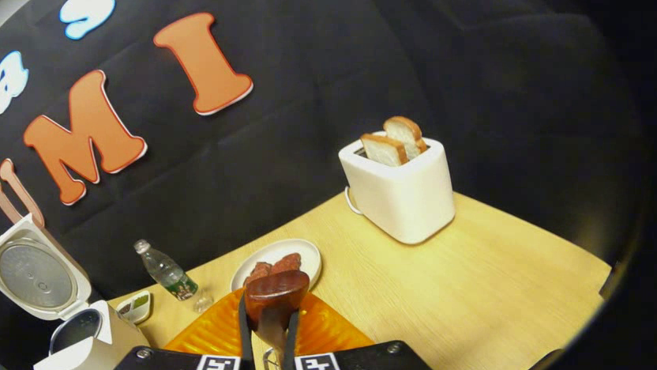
Measured from the camera, the wooden spoon at (x=275, y=293) is 0.103 meters away.
Comparing the surface at (x=82, y=315) with the surface at (x=233, y=34), the object at greater depth is the surface at (x=233, y=34).
The surface at (x=160, y=47) appears at a camera distance of 0.433 meters.
Checking the surface at (x=351, y=69) against the surface at (x=418, y=137), the farther from the camera turns out to be the surface at (x=351, y=69).
From the viewpoint of this photo, the surface at (x=368, y=251) is 0.430 meters away.
Going straight from the wooden spoon at (x=275, y=293) to the surface at (x=368, y=251) covers 0.349 meters.
